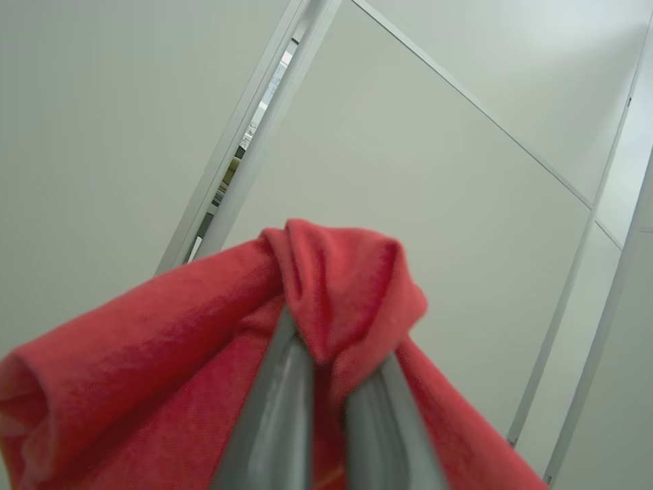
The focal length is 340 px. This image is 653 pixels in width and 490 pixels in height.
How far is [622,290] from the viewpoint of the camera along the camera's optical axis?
0.828m

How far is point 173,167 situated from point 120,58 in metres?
0.174

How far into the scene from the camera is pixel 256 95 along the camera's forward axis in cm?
58.5

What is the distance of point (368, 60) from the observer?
655 millimetres

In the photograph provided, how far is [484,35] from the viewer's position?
2.536 ft

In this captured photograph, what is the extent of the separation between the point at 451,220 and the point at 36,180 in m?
0.800

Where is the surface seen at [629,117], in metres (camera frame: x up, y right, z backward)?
(0.441, 1.046, -1.084)

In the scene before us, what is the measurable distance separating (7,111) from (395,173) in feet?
2.143

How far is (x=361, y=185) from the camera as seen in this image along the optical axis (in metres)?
0.690

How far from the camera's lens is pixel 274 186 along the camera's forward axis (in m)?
0.618

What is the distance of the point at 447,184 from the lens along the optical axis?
0.791m

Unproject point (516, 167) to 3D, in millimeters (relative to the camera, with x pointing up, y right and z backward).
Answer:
(212, 517, -890)

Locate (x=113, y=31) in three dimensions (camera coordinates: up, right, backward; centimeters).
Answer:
(31.7, -31.7, -48.2)

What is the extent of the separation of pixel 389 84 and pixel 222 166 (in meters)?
0.383

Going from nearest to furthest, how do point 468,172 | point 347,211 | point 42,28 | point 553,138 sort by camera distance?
1. point 42,28
2. point 347,211
3. point 468,172
4. point 553,138

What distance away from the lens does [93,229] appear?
50.8cm

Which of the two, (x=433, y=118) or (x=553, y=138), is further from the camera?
(x=553, y=138)

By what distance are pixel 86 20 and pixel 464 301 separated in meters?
0.954

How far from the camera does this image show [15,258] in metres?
0.468

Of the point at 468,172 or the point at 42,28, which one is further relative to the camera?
the point at 468,172

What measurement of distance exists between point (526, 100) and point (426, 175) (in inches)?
15.84

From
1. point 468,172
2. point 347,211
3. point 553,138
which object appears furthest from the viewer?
point 553,138

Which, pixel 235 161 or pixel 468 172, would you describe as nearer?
pixel 235 161
